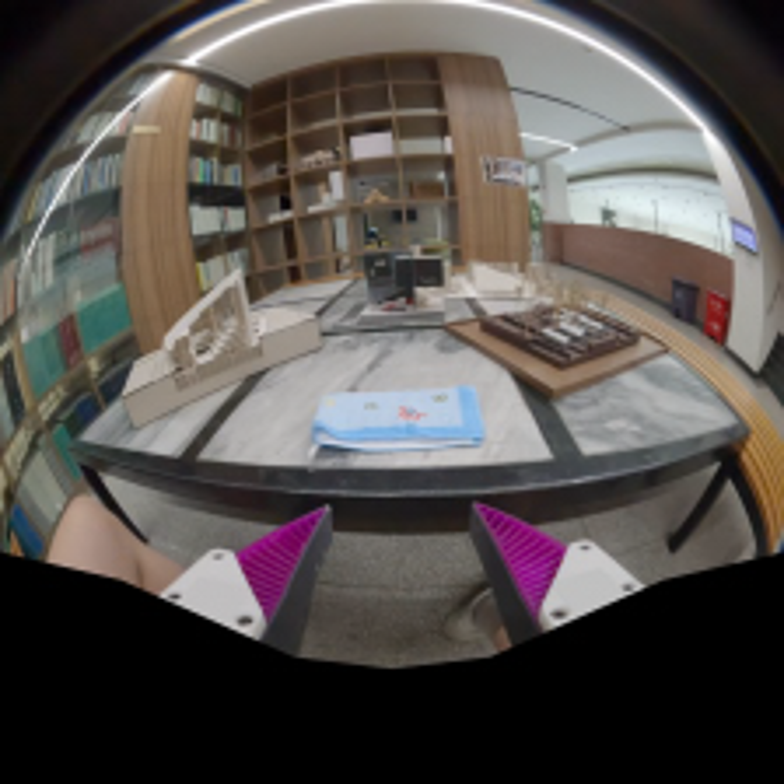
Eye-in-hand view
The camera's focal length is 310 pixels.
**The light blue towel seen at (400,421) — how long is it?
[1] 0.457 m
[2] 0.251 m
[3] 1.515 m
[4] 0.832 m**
2

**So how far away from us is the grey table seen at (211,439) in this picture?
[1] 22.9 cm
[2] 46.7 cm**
2

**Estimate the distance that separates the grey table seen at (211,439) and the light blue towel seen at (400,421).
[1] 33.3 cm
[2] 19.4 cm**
1

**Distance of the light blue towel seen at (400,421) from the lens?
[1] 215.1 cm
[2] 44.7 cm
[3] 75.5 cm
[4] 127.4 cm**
2

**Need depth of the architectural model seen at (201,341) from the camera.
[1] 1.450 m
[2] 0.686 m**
2

